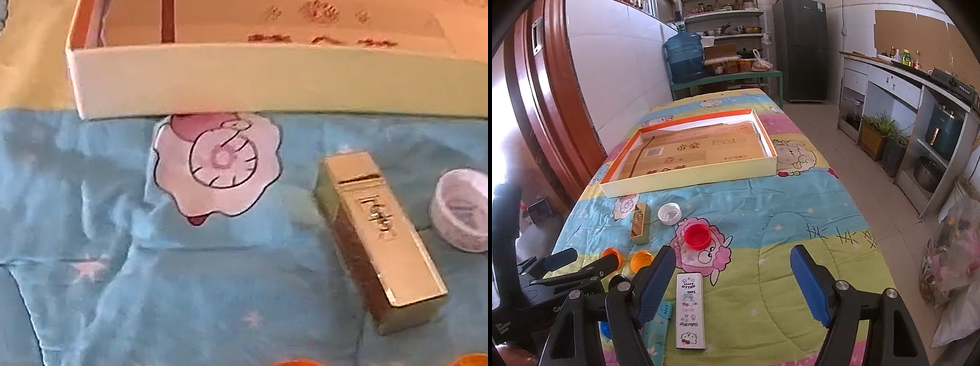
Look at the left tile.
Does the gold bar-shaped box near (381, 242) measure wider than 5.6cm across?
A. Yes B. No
B
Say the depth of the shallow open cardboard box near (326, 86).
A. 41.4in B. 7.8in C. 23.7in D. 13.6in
B
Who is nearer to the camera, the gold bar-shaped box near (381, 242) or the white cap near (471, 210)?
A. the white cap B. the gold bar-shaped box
B
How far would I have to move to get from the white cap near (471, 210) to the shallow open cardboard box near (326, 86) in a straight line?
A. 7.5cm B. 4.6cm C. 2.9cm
A
